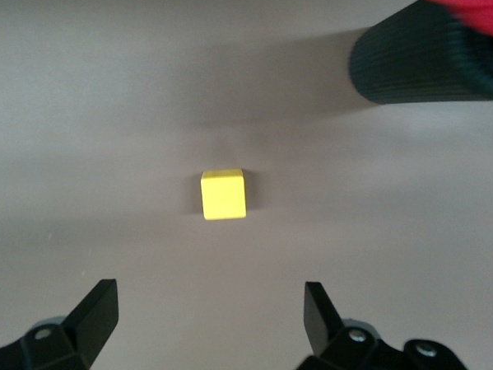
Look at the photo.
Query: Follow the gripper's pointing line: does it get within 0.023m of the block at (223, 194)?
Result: yes
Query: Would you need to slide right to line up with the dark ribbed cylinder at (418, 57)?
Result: yes
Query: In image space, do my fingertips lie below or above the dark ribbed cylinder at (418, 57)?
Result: below
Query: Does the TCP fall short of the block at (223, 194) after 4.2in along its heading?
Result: yes
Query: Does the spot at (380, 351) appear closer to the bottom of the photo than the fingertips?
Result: yes
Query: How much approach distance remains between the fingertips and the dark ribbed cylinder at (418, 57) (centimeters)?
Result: 10.3
